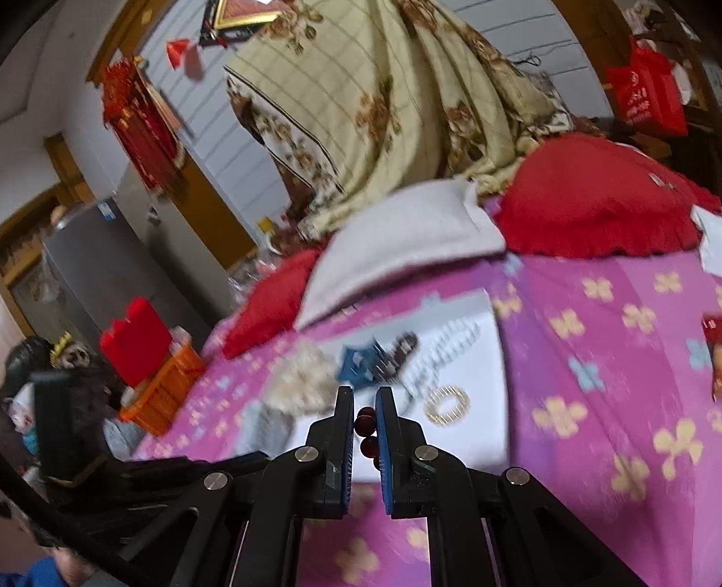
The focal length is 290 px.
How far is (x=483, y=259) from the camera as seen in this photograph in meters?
0.423

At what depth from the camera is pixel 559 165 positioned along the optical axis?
34.7 centimetres

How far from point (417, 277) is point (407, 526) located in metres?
0.399

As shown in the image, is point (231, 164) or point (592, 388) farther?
point (231, 164)

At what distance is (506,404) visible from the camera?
211 millimetres

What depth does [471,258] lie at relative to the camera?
1.461 ft

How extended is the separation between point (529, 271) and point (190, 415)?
754 millimetres

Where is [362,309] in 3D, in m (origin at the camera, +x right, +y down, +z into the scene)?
(0.003, 0.028, 0.528)

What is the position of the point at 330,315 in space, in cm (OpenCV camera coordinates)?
(-6.0, 4.3, 58.3)

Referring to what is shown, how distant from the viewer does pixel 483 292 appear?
315 millimetres

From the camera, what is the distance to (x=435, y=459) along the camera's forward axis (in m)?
0.072

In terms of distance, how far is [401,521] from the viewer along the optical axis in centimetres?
18.1

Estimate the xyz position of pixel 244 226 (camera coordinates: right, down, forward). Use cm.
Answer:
(-60.5, -36.1, 143.4)

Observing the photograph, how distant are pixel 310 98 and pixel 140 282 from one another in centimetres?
127.7

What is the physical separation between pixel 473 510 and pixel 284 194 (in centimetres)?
140.5

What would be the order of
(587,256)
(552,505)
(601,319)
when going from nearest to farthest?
1. (552,505)
2. (601,319)
3. (587,256)

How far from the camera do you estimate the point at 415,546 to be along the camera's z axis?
0.155 m

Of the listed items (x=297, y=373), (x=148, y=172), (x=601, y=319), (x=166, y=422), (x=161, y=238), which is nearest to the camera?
(x=601, y=319)

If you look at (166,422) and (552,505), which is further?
(166,422)

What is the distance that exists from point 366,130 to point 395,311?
722mm

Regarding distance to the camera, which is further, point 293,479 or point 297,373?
point 297,373

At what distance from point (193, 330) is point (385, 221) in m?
1.442

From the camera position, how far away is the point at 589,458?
13.5cm
